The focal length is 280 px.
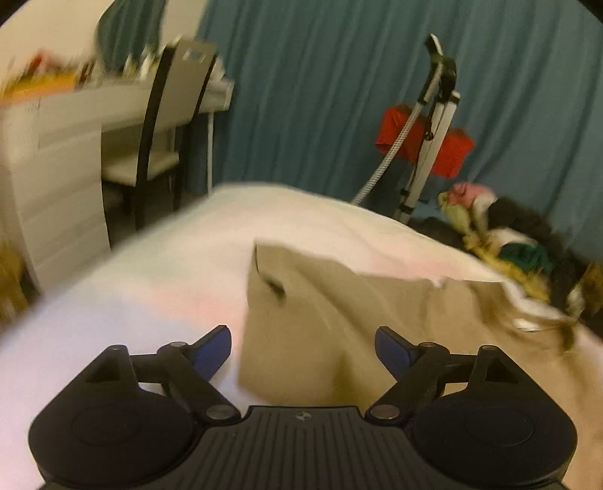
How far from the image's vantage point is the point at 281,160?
4.759 ft

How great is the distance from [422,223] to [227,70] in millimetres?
1284

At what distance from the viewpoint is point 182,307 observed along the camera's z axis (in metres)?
0.19

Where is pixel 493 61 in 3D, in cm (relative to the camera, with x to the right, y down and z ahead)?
(85.9, -89.5, 82.3)

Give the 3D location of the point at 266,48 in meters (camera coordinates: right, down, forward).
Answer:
(-0.201, -1.078, 1.145)

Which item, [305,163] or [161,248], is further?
[305,163]

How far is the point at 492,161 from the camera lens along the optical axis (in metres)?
1.09

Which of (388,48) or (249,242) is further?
(388,48)

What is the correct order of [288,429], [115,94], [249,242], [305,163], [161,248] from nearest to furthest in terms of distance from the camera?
1. [288,429]
2. [161,248]
3. [249,242]
4. [115,94]
5. [305,163]

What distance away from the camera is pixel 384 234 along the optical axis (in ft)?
1.16

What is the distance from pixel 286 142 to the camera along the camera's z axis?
4.573ft

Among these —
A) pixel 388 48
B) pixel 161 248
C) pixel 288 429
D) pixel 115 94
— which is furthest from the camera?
pixel 388 48

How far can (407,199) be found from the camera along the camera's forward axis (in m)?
0.86

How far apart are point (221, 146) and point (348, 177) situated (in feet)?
2.48

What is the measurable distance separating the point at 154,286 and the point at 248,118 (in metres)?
1.43

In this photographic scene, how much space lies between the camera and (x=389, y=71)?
1.05 m

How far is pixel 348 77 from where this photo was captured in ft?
3.71

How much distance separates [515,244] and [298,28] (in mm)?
1377

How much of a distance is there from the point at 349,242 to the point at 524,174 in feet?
4.36

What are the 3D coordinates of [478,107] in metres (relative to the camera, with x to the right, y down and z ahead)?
(0.801, -0.691, 0.983)

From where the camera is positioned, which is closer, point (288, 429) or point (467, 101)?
point (288, 429)

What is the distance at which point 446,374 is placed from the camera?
7.6cm

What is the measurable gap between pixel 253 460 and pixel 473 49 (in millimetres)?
1472
